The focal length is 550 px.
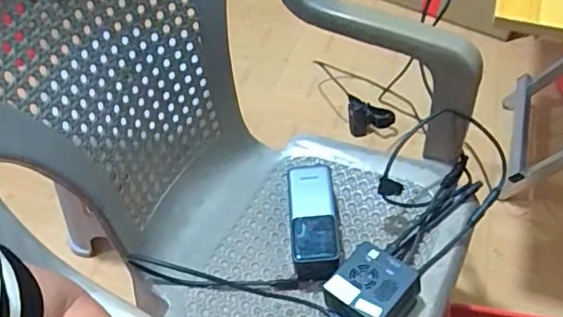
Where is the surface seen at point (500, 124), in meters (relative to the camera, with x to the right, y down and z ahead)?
(0.471, -0.072, 1.172)

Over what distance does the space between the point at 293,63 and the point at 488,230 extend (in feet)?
1.99

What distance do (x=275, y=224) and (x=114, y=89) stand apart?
260mm

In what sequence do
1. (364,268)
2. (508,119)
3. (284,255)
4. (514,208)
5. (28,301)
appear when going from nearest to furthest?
(28,301) → (364,268) → (284,255) → (514,208) → (508,119)

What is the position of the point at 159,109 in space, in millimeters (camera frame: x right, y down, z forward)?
(-136, -55, 608)

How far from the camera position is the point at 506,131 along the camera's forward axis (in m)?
1.18

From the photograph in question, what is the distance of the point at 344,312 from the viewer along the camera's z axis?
56.3 centimetres

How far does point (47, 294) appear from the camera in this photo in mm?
308

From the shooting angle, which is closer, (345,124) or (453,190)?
(453,190)

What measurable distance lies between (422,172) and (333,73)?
66.3 cm

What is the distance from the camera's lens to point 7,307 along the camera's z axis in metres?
0.26

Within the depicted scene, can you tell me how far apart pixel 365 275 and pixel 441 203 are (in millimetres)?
151

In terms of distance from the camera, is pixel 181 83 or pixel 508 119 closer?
pixel 181 83

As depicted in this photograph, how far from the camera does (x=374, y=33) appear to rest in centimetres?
61.0

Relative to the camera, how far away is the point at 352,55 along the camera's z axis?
1.28 metres

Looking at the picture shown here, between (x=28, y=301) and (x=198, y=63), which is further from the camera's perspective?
(x=198, y=63)

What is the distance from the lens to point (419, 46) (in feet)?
1.94

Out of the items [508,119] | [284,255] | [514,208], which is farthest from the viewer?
[508,119]

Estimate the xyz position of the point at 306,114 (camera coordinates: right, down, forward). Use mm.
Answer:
(58, -100, 1257)

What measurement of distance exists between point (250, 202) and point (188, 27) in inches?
9.22

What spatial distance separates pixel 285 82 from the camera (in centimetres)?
132.4

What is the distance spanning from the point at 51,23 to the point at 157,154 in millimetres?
198

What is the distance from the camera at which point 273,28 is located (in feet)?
4.69
